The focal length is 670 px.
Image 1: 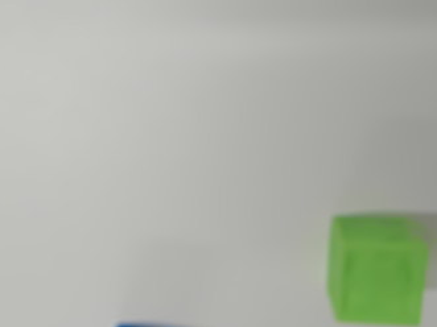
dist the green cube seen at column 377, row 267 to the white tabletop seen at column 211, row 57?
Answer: 17.4 centimeters
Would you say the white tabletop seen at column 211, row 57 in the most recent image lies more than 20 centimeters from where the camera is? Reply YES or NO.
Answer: YES
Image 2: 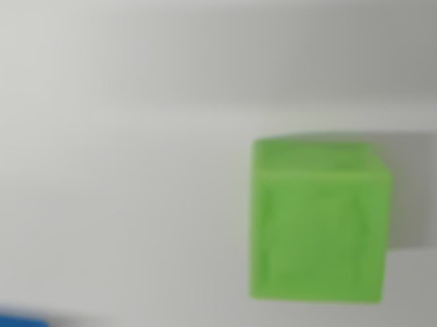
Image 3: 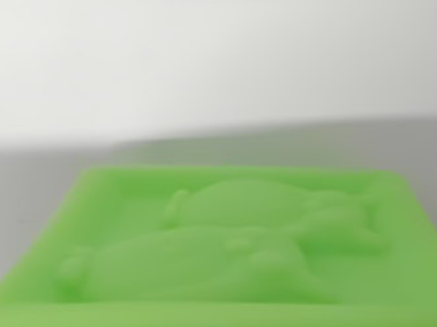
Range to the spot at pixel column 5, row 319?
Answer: 7.4 centimeters
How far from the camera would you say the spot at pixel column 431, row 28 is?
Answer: 11.4 centimeters
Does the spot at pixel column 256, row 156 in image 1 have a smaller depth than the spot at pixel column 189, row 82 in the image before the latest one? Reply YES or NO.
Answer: NO
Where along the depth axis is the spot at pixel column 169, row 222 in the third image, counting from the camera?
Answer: 9.6 centimeters
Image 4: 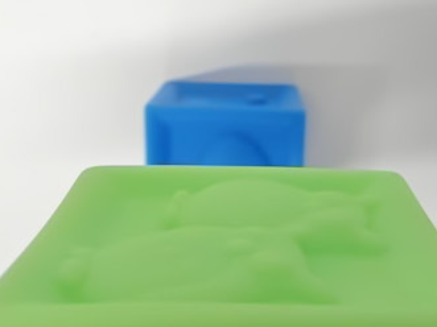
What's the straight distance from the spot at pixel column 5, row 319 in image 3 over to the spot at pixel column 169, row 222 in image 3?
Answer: 2.9 centimeters
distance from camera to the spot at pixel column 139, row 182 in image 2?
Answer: 31.0 centimeters
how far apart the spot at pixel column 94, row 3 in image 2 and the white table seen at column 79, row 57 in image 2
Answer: 2.4 centimeters
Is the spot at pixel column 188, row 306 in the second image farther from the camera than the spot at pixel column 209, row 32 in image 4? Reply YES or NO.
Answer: YES
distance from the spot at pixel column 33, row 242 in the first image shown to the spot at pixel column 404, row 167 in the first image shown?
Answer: 26.4 centimeters
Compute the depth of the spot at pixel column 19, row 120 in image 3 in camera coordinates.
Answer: 12.2 centimeters
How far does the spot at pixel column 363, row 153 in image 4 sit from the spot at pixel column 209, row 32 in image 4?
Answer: 8.0 centimeters
